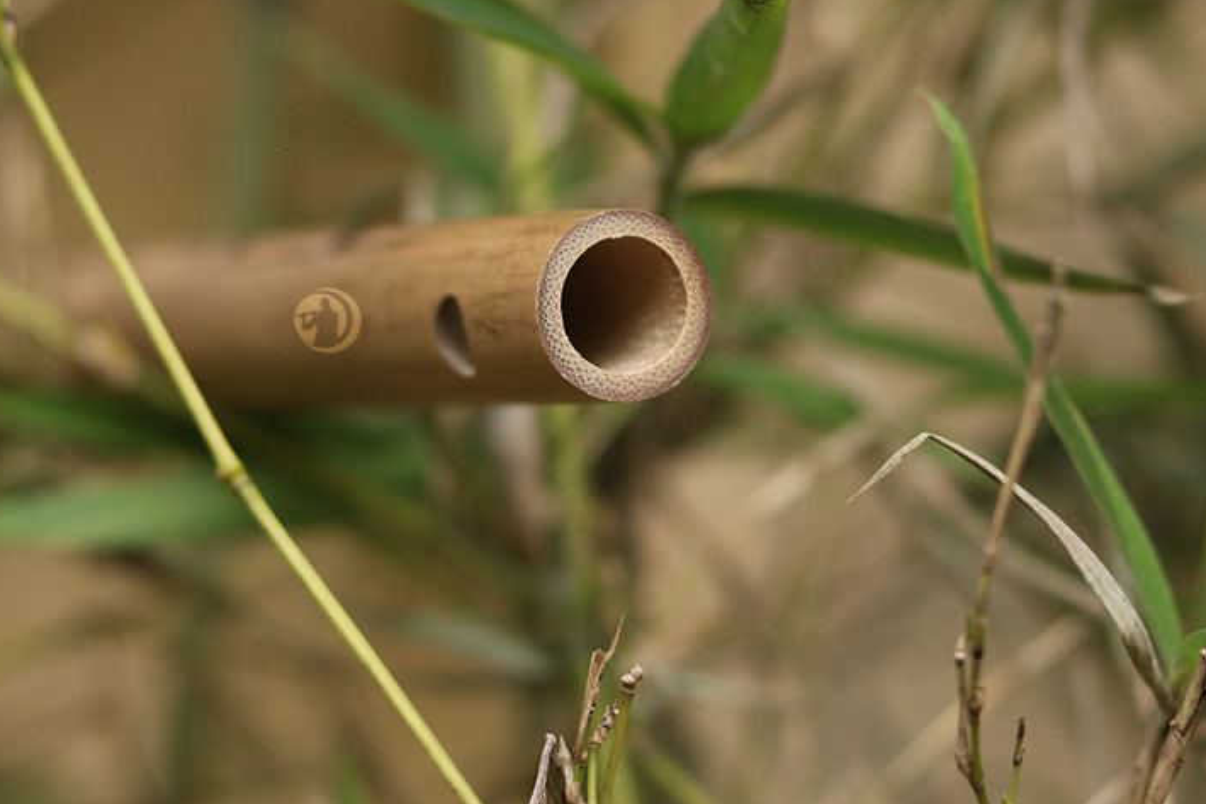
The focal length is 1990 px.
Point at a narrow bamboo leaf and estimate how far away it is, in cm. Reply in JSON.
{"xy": [1059, 400], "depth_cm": 29.8}
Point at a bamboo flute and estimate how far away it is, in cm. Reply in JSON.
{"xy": [294, 317], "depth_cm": 32.5}
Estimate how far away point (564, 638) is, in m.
0.421
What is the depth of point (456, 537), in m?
0.434
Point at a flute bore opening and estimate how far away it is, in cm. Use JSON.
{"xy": [625, 305], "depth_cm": 27.6}
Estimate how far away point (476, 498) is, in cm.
42.0
